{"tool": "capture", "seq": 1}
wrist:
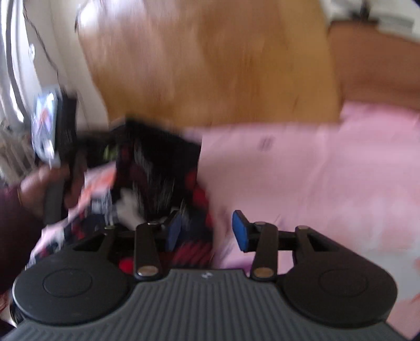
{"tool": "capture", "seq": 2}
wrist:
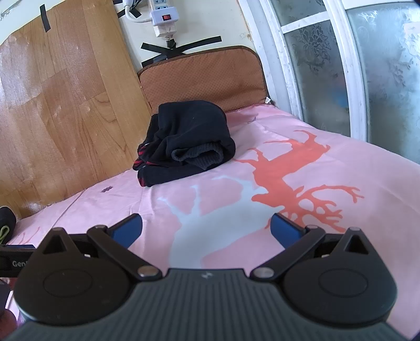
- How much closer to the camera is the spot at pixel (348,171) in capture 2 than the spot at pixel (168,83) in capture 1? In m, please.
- 0.315m
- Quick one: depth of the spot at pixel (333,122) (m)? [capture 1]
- 0.310m
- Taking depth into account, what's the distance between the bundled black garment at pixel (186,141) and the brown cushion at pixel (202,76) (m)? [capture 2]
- 0.249m
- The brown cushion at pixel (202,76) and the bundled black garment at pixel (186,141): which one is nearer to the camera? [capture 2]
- the bundled black garment
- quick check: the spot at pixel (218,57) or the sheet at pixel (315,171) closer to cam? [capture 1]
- the sheet at pixel (315,171)
